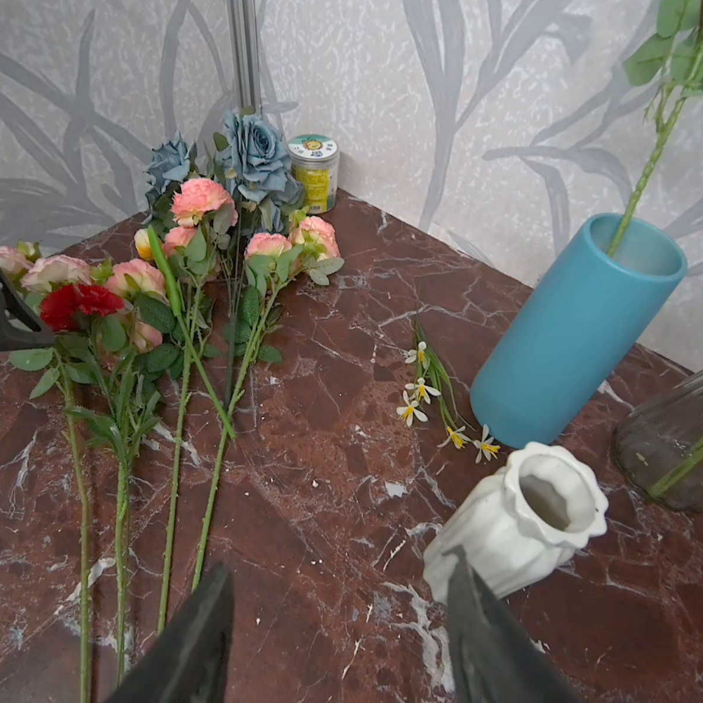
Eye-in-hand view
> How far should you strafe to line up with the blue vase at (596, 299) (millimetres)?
Right 183mm
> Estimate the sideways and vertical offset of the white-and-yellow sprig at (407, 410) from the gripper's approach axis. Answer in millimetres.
Right 72mm, down 156mm
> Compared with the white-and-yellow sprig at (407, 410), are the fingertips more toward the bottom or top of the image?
Bottom
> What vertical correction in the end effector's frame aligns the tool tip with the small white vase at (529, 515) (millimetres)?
Down 68mm
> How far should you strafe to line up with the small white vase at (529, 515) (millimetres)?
Right 94mm
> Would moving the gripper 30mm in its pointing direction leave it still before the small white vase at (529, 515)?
Yes
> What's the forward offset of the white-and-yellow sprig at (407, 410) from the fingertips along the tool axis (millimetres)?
~297mm
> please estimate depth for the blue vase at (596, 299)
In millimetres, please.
~285mm
